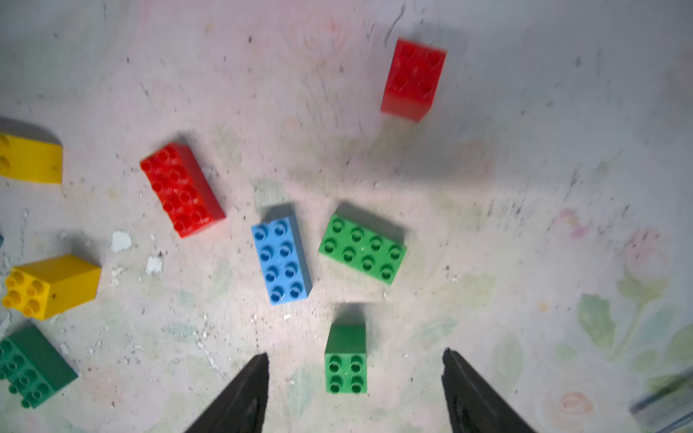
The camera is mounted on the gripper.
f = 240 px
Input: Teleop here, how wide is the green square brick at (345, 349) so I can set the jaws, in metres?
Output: 0.031 m
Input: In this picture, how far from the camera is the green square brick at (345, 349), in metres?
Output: 0.190 m
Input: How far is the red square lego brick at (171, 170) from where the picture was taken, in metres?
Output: 0.190 m
